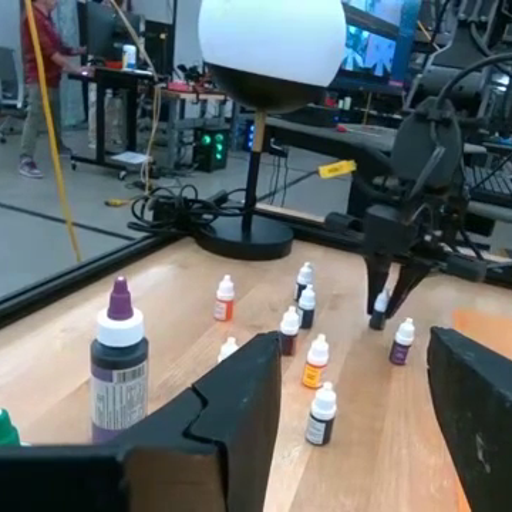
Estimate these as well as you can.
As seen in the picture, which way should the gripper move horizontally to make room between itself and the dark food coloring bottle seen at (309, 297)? Right
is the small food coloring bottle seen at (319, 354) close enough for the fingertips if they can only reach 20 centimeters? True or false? False
